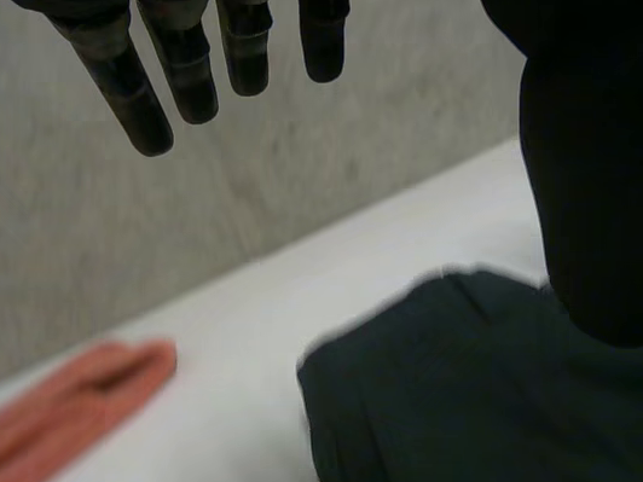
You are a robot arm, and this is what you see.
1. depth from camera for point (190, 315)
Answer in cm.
about 59.5 centimeters
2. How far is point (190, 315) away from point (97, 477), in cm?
about 27.3 centimeters
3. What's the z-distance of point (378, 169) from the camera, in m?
about 0.810 meters
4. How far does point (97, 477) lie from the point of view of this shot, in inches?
about 13.0 inches
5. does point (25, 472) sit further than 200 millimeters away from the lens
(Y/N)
Y
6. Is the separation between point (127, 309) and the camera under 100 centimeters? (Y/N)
Y
